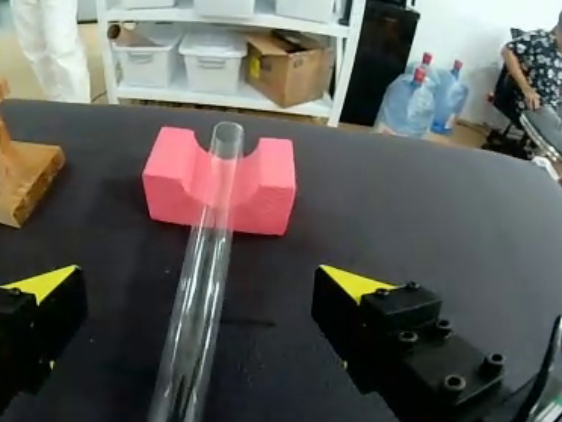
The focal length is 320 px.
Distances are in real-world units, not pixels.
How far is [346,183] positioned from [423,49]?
1960 mm

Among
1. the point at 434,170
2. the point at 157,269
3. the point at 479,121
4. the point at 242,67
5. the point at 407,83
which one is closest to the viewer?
the point at 157,269

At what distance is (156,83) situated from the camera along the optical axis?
138.1 cm

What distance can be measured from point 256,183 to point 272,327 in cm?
7.3

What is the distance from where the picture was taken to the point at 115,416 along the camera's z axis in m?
0.102

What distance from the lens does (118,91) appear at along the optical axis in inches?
53.75

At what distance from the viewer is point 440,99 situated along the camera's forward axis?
66.46 inches

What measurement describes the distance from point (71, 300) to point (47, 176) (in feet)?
0.434

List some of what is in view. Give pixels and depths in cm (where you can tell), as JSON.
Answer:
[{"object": "pink block", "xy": [266, 189], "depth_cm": 16.2}, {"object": "test tube", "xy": [191, 322]}]

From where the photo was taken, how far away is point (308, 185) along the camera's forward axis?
22.3cm

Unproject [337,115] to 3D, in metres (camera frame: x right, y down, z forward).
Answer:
(0.294, -0.460, 1.531)

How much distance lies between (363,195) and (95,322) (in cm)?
18.6

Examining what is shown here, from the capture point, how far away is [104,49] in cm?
118.0

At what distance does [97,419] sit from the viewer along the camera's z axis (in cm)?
9.9

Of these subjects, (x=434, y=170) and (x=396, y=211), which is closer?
(x=396, y=211)

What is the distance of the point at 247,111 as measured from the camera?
63.83 inches

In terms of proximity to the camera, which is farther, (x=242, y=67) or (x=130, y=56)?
(x=242, y=67)

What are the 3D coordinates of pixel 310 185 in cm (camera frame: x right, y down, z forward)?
(2.1, -1.7, 22.3)
